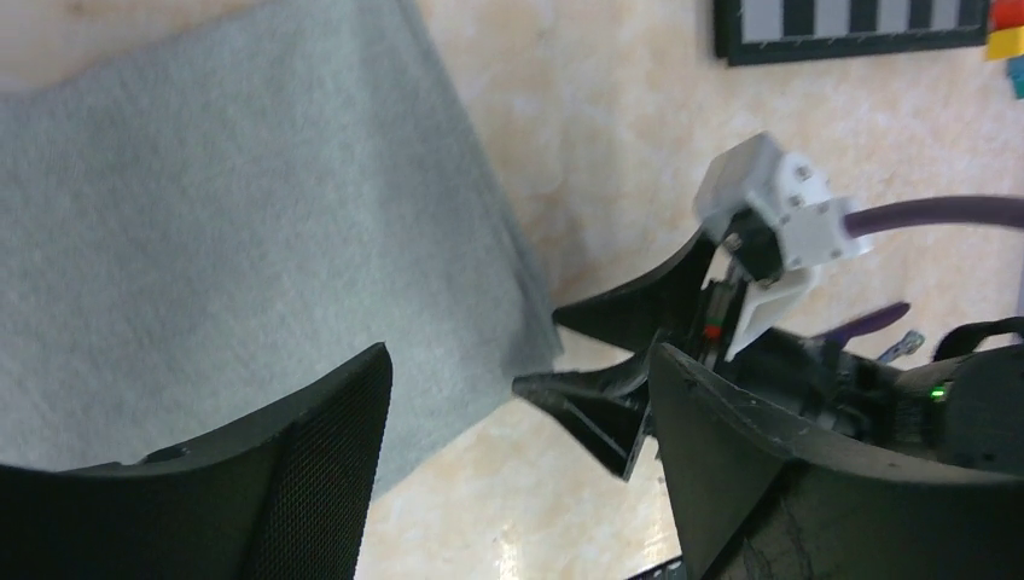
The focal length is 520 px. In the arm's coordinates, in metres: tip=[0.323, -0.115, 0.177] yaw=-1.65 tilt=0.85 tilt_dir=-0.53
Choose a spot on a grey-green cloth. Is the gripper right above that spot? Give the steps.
Grey-green cloth: at (257, 222)
Spot straight below the gripper: (395, 291)
Error right in the image ≈ -0.067 m
Error up in the image ≈ 0.039 m
Image right, in the arm's axes = (cos(yaw), sin(yaw)) = (cos(-1.65), sin(-1.65)) = (-0.079, -0.997)
Image up, in the arm's axes = (-sin(yaw), cos(yaw)) = (0.997, -0.079)
Move = error right × image right + error up × image up = -0.067 × (-0.079, -0.997) + 0.039 × (0.997, -0.079) = (0.044, 0.064) m
Target = tip + move = (0.323, -0.115) + (0.044, 0.064) = (0.367, -0.051) m
Length of the move = √(0.044² + 0.064²) = 0.078 m
Lined up (within 0.02 m)? 0.078 ≥ 0.02, so no
